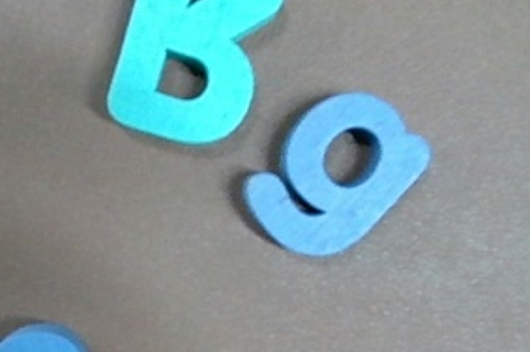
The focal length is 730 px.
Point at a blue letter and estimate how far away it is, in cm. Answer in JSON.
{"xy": [178, 29], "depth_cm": 13.2}
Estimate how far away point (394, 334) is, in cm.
14.8
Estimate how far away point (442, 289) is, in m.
0.148
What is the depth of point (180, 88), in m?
0.140
